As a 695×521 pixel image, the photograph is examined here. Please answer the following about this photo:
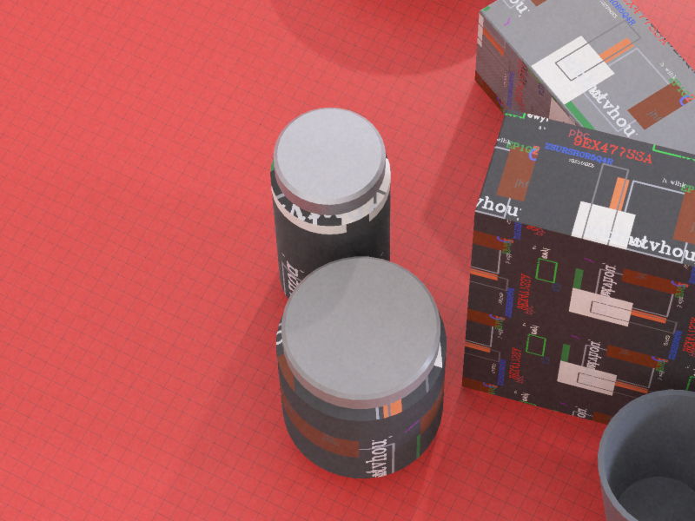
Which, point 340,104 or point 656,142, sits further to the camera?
point 340,104

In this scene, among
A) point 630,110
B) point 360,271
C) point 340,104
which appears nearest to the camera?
point 360,271

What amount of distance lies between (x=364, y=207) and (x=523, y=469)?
172mm

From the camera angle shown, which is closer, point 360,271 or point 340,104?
point 360,271

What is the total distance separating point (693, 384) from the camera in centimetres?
111.1

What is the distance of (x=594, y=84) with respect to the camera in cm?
119.7

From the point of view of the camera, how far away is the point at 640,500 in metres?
1.161

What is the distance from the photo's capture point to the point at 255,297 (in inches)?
48.16

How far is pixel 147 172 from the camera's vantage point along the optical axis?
1260 millimetres

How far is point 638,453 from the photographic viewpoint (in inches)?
44.95

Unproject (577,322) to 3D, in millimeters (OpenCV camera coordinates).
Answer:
(112, 30, 1089)

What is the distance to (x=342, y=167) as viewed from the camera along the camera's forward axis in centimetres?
110.4

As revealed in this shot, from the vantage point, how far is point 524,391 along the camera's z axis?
1.178 meters

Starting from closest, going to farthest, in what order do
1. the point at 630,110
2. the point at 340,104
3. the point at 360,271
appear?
the point at 360,271, the point at 630,110, the point at 340,104

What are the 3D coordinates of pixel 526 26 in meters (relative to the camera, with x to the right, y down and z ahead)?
(0.097, -0.128, 1.214)

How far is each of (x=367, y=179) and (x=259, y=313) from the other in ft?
0.487

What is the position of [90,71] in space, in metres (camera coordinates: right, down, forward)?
(-0.149, -0.110, 1.292)

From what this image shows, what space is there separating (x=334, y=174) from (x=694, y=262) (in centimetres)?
19.4

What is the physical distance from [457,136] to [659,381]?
0.219 m

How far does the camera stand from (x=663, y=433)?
1132 millimetres

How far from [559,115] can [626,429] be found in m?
0.187

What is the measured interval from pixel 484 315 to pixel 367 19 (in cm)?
26.3
